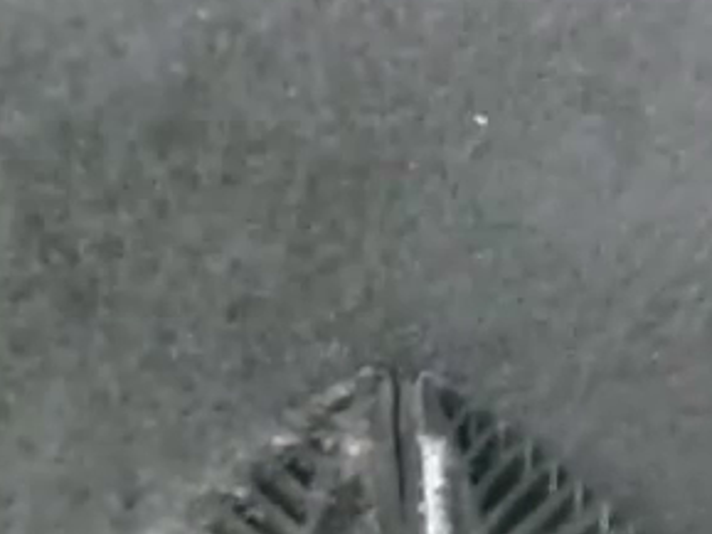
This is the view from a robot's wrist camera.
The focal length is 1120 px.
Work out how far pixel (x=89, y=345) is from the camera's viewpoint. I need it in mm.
Pixel (x=89, y=345) sits about 122 millimetres away.
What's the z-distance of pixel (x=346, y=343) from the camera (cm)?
The camera is 12.0 centimetres from pixel (x=346, y=343).
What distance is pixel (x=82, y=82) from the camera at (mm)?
Around 115 millimetres.
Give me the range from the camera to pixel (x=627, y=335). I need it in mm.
Close to 119 millimetres.
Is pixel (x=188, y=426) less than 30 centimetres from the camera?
yes
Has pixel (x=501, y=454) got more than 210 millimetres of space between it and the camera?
no
